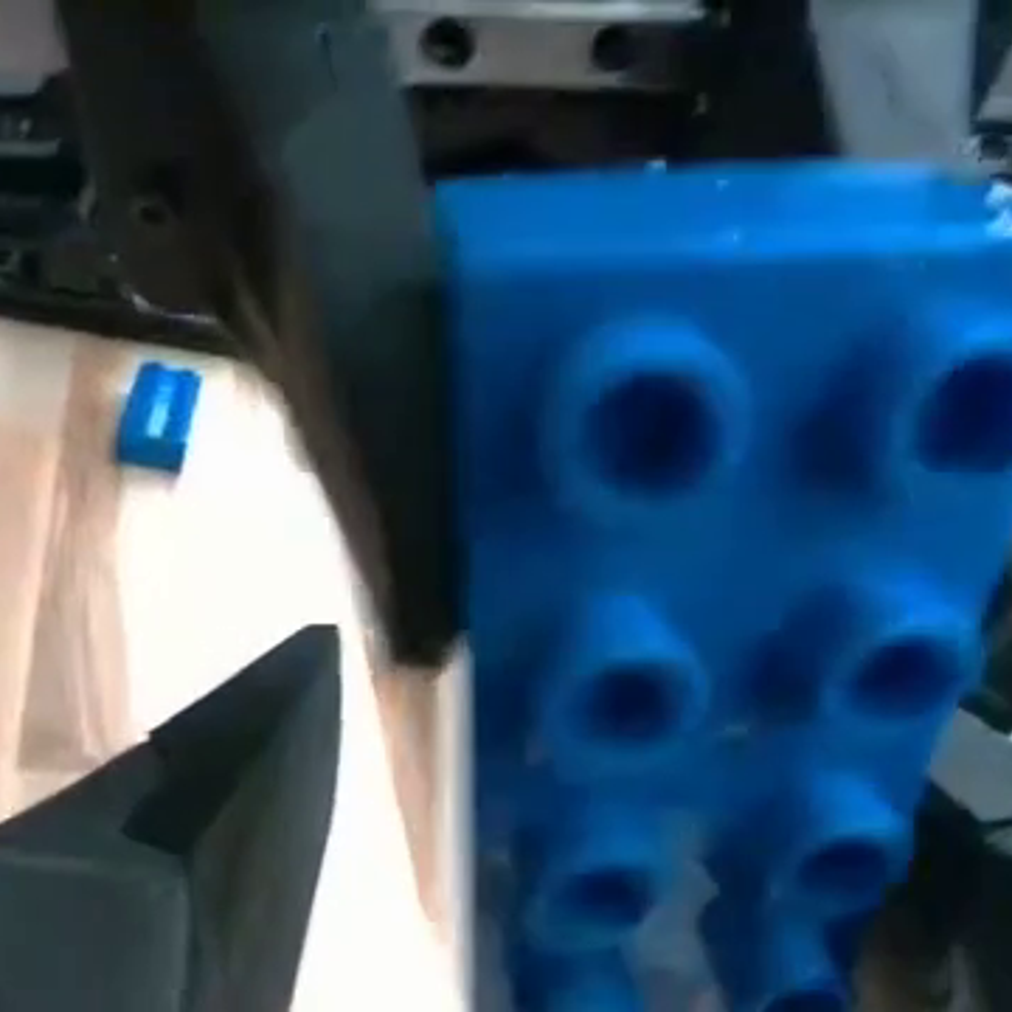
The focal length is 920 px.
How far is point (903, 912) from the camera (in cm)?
6.7
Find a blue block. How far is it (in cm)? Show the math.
Position in the image: (167, 389)
Edges: (124, 409), (190, 423)
Apparent size = sqrt((190 - 124)**2 + (423 - 409)**2) = 67 px
Actual size ~ 3.1 cm
Distance from the camera = focal length * actual size / apparent size = 920 * 3.1 / 67 = 42.6 cm
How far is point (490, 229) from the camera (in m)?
0.05
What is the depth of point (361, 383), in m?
0.06
